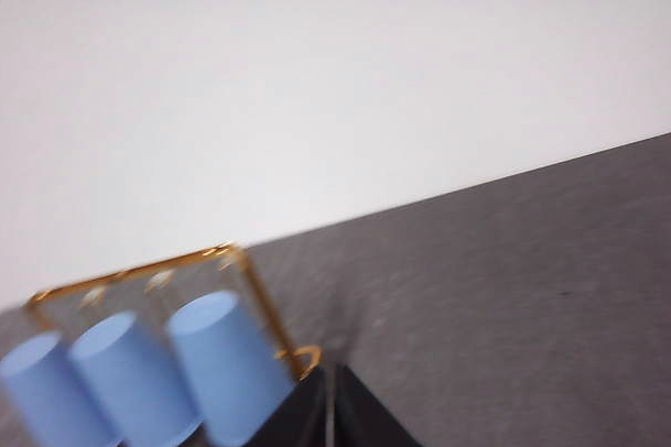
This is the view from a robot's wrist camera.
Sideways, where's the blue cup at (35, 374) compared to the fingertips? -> 0.241 m to the left
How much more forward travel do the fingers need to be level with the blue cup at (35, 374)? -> 0.248 m
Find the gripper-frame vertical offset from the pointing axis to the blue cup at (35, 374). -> 0.164 m down
